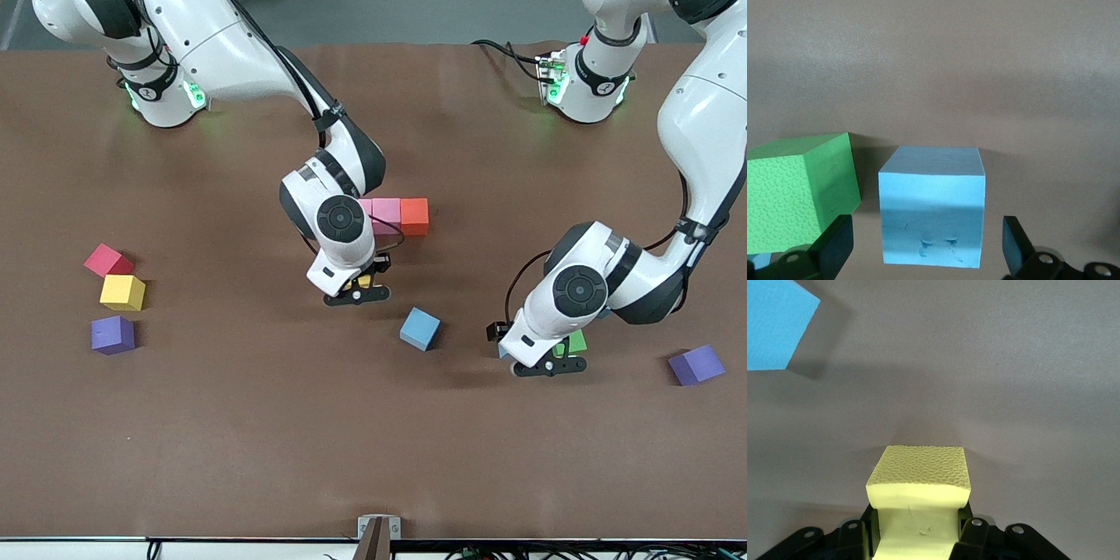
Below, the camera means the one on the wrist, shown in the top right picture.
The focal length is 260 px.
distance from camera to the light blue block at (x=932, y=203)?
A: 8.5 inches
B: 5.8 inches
B: 5.8 inches
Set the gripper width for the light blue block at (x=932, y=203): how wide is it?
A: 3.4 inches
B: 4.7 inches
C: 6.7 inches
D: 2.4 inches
D: 2.4 inches
